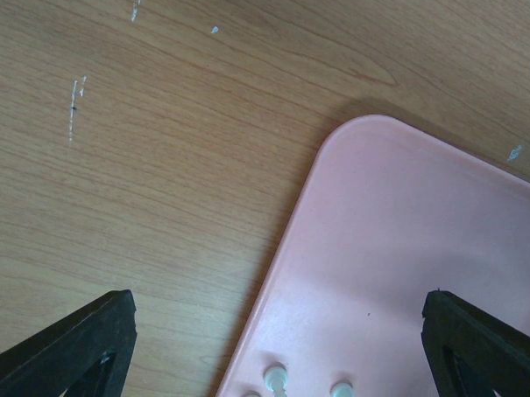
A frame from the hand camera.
Going 0.068 meters along the direction the fingers point: short of the pink tray at column 401, row 217 still?
Yes
In which lateral direction, left or right, does the pink tray at column 401, row 217 sit relative to the gripper?
right
